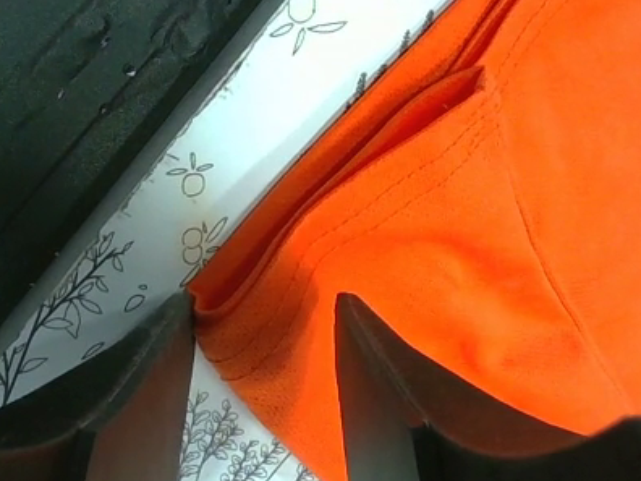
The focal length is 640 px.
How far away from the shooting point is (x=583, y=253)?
21.9 cm

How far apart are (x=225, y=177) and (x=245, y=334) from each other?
0.038 m

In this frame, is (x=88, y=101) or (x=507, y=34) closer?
(x=88, y=101)

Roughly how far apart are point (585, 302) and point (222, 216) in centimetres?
13.4

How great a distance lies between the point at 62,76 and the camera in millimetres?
129

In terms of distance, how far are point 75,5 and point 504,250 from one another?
0.129 meters

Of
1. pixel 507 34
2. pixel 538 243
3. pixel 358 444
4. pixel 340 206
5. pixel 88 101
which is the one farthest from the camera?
pixel 538 243

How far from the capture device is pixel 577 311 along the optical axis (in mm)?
219

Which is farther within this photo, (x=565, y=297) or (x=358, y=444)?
(x=565, y=297)

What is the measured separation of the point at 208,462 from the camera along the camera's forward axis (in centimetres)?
16.3

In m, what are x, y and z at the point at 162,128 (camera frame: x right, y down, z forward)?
(-0.036, -0.026, 0.143)

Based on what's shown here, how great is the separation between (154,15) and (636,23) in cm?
15.9

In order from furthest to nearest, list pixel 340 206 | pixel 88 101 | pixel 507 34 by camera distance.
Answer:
pixel 507 34 > pixel 340 206 > pixel 88 101

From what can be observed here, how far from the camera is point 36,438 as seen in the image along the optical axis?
2.62 inches

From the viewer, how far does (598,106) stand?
211mm

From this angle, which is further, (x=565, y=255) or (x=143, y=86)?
(x=565, y=255)

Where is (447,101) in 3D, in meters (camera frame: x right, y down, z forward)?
(0.033, -0.036, 0.169)

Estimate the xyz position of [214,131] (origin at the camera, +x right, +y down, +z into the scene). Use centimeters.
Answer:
(-2.5, -2.6, 14.9)

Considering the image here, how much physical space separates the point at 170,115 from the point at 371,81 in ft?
0.188

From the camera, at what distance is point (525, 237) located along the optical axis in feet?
0.626

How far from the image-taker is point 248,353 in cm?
15.2

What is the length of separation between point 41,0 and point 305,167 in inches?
2.81

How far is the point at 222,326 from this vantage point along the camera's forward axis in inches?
5.80
